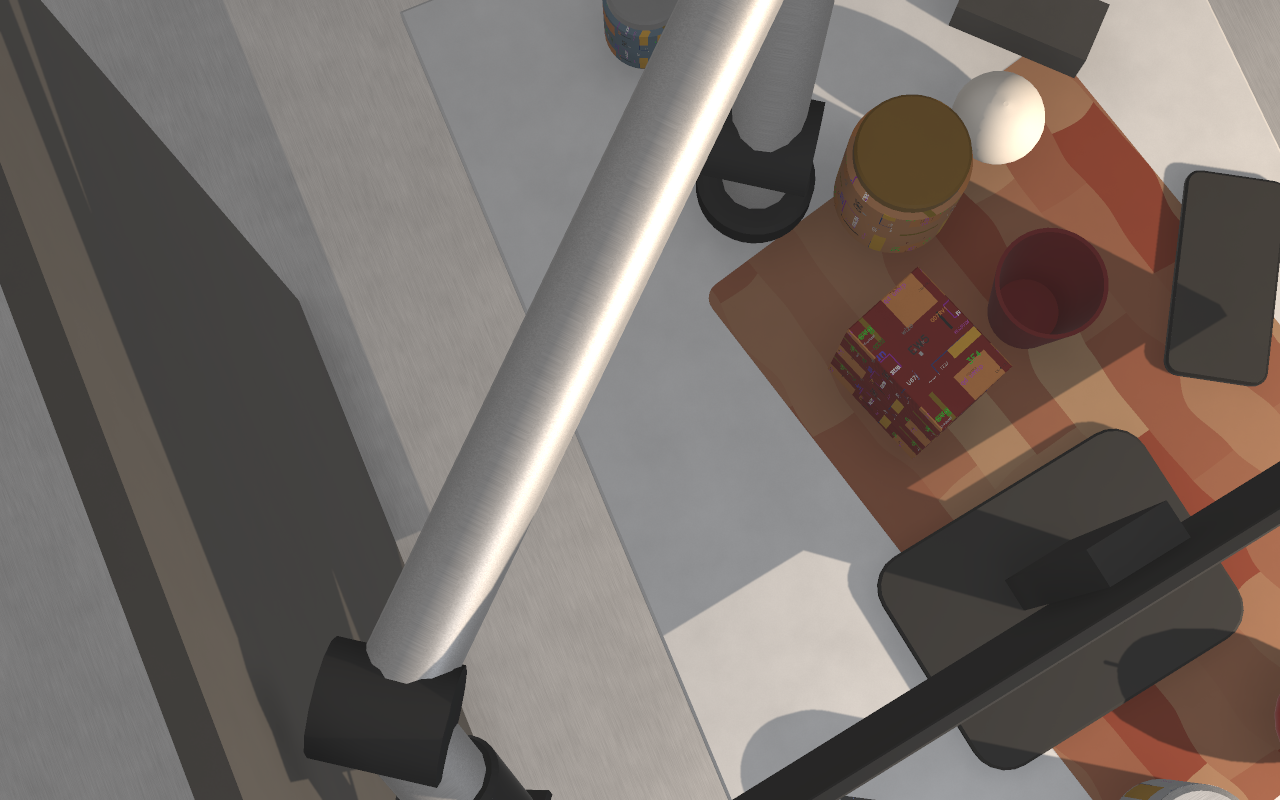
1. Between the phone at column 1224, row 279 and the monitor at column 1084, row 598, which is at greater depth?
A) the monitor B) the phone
B
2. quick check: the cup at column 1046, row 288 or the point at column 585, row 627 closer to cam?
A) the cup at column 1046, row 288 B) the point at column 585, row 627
A
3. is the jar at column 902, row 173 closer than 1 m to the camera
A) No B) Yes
A
